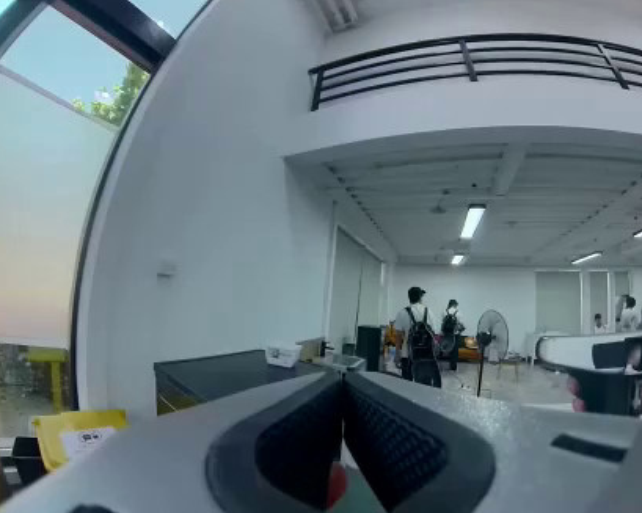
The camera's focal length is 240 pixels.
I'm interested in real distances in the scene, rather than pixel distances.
What's the as-the-crow-flies distance from the spot at (156, 192) to the spot at (311, 270)?

1.65 meters

how much further is the spot at (539, 380) than the spot at (311, 270) from the cam

0.53 meters

Between the spot at (374, 198) and the spot at (156, 192), which is nearer the lens?

The spot at (156, 192)

From the camera, how far is the spot at (479, 386)?

2.60 meters

What distance separates the spot at (518, 386) from the camera?

2.89 meters

how far away is the spot at (372, 209) from the camera in this shot

3.46 meters

